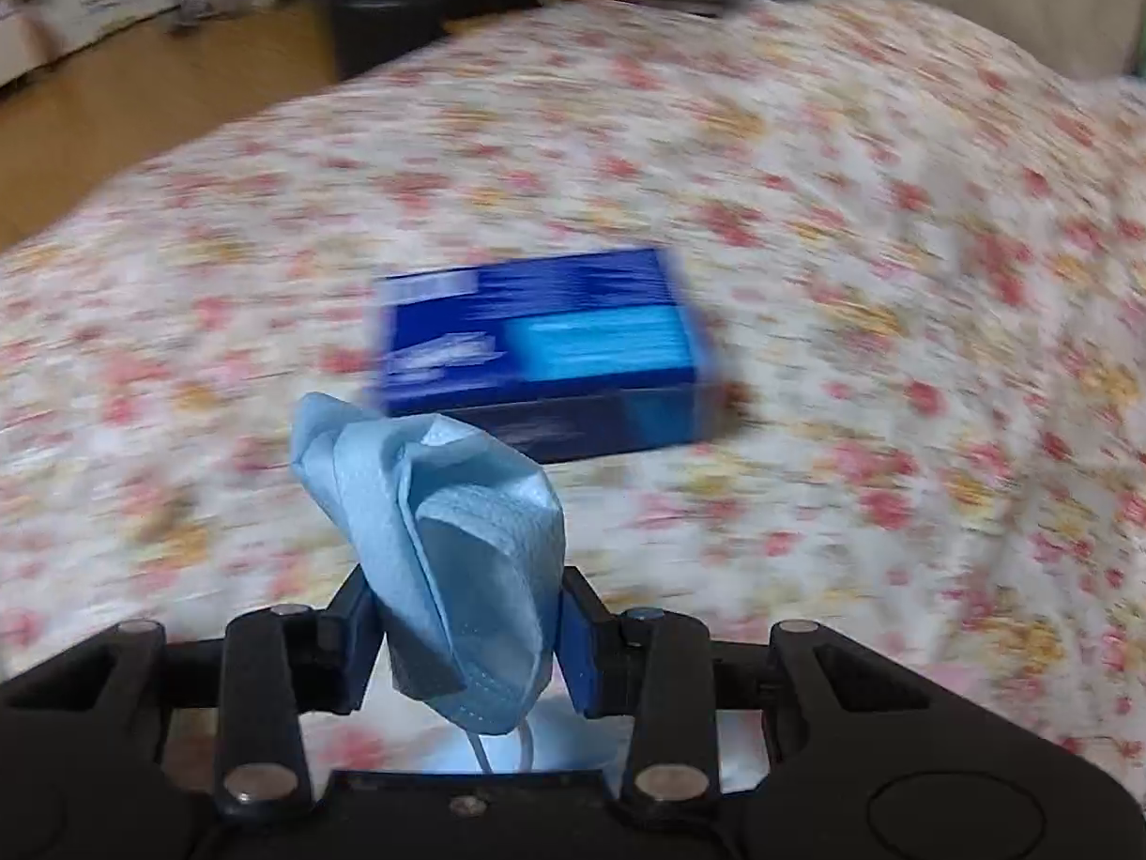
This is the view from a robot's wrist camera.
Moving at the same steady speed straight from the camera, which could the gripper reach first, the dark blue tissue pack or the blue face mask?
the blue face mask
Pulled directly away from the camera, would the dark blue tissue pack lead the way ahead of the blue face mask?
yes
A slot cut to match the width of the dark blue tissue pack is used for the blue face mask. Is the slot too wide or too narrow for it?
too wide
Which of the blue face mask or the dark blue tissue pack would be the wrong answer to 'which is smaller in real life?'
the dark blue tissue pack
